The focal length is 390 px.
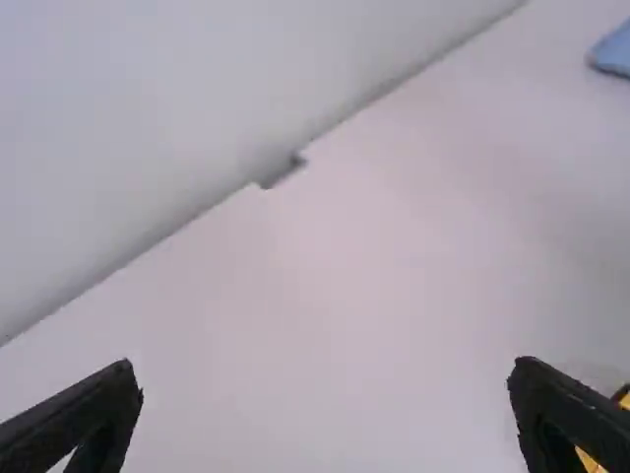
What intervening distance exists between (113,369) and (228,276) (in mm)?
307

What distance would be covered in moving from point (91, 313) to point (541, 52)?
0.637 meters

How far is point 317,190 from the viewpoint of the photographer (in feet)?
1.441

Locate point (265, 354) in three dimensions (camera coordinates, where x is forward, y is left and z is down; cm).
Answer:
(32.4, 4.9, 9.6)

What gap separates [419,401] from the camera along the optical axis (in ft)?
0.896

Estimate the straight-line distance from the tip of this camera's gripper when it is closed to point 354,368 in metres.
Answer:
0.216

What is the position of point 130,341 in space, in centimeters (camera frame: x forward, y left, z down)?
(36.3, 18.4, 9.6)

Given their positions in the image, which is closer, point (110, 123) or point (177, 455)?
point (177, 455)

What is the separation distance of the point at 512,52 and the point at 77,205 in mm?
576

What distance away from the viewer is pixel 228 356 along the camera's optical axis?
12.99 inches

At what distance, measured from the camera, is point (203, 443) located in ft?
0.942

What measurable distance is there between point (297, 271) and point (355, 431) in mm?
153

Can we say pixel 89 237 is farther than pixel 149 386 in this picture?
Yes

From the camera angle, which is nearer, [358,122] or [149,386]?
[149,386]

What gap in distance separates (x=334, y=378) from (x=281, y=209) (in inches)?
8.05

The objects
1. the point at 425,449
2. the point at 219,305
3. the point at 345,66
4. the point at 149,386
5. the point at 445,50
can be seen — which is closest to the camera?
the point at 425,449

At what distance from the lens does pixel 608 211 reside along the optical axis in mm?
336

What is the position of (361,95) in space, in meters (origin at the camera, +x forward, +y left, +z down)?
(0.536, -0.053, -0.203)

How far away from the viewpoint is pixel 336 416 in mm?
279

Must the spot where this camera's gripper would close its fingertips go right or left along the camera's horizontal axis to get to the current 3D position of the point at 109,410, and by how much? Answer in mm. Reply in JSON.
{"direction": "left", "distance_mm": 46}

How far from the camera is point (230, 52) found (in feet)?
1.321

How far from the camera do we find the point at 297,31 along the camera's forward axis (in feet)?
1.416

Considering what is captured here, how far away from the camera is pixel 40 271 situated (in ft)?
1.334

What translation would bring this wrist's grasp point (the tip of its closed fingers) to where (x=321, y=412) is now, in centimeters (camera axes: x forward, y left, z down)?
(18.8, 0.2, 9.3)

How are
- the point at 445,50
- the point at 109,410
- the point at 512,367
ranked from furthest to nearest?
the point at 445,50 > the point at 512,367 > the point at 109,410

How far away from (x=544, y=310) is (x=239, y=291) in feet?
0.864

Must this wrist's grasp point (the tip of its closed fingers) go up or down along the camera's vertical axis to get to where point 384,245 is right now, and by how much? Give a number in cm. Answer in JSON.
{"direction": "up", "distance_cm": 2.9}
